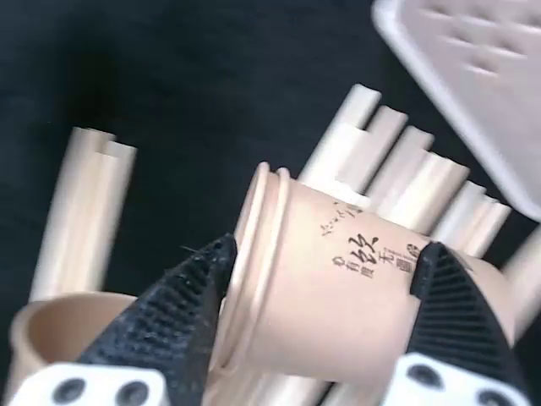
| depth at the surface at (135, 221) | 19 centimetres |
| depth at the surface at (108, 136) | 19 centimetres |
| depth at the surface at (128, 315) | 10 centimetres |
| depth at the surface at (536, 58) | 14 centimetres |
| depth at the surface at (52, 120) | 19 centimetres |
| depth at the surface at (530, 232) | 19 centimetres |
